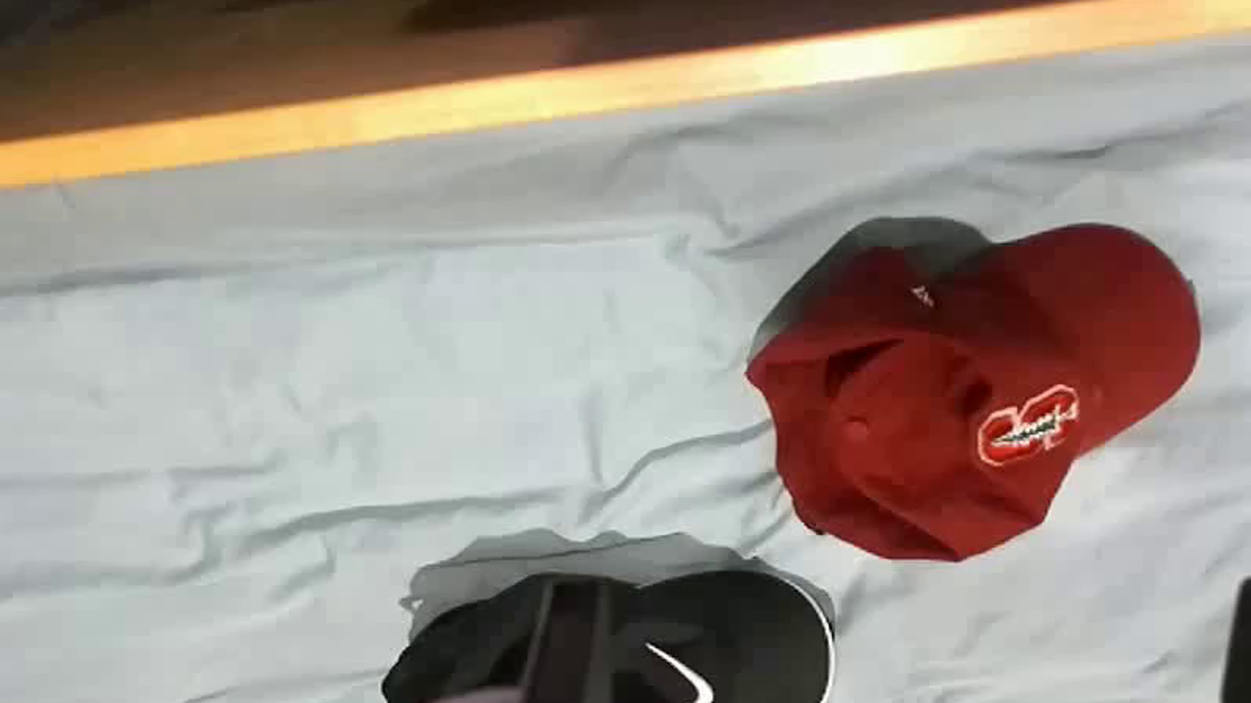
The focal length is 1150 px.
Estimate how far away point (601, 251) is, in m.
0.638
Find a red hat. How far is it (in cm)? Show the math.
Pixel: (950, 382)
Edge pixels: (807, 523), (1115, 227)
Apparent size = √((1115 - 807)² + (523 - 227)²) = 427 px
Physical size ≈ 23.1 cm
Depth = focal length × physical size / apparent size = 1150 × 23.1 / 427 = 62.2 cm
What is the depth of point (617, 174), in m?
0.604
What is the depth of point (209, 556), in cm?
80.0
